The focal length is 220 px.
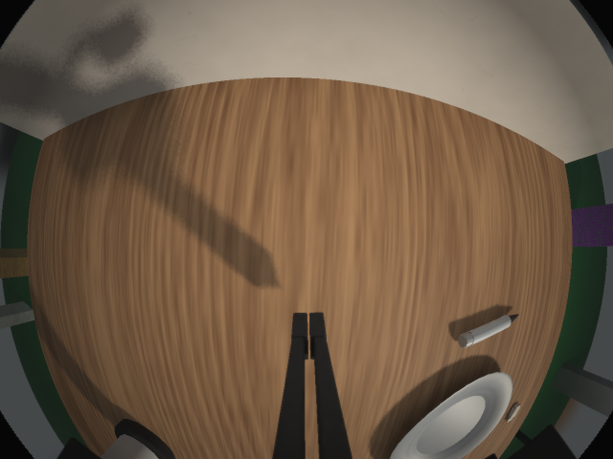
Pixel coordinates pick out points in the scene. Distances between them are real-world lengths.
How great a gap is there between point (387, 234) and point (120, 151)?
0.261 metres

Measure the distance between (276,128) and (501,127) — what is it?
0.256m

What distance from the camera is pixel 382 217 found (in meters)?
0.159

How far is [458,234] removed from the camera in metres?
0.160

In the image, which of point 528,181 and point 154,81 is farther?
point 528,181

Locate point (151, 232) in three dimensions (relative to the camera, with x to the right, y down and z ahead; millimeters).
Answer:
(-129, 3, 154)

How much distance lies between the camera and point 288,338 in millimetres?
153

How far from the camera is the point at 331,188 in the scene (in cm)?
15.9

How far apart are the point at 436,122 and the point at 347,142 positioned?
9.5cm

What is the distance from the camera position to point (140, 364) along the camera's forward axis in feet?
0.481

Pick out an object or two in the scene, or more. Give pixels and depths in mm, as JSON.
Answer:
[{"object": "marker", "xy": [486, 331], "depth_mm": 143}, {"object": "plate", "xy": [458, 420], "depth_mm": 145}]

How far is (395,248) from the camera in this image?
15.8 centimetres

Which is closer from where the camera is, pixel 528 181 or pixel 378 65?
pixel 378 65

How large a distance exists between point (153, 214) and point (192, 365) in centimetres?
13.4

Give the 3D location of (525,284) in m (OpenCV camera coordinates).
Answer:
(0.251, 0.063, 0.159)

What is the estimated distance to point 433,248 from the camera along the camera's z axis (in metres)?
0.159

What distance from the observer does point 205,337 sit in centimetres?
15.1
